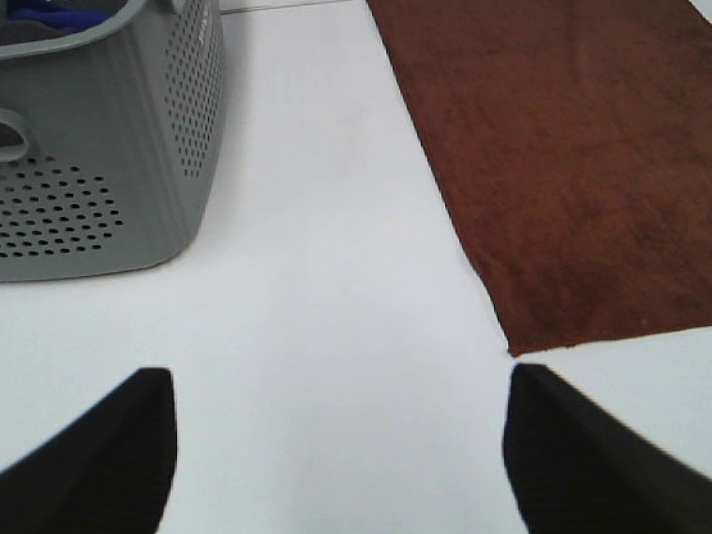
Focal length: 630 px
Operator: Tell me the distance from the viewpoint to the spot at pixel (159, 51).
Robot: about 366 mm
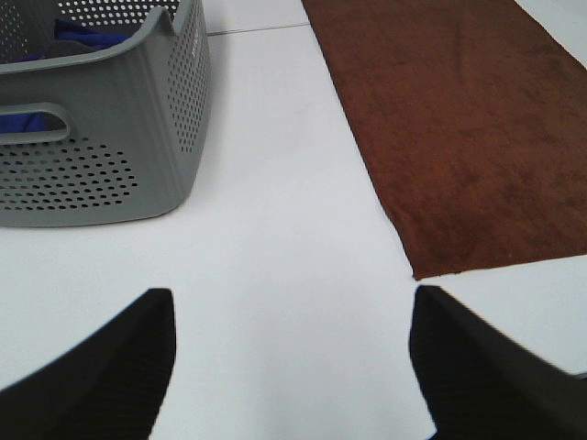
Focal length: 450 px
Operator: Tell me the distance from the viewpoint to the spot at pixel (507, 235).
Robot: about 436 mm
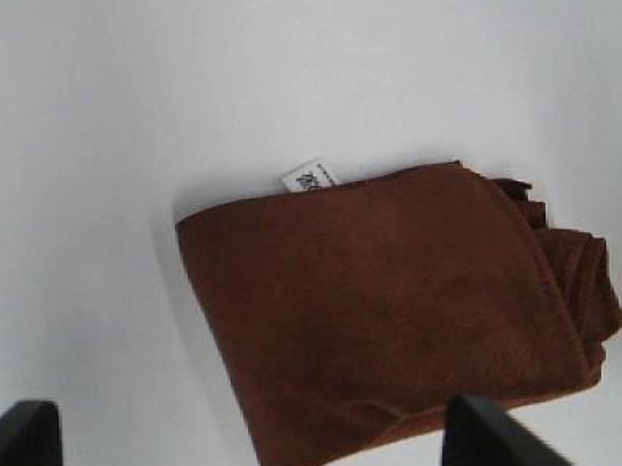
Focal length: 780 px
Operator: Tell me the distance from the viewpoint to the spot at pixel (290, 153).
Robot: about 366 mm
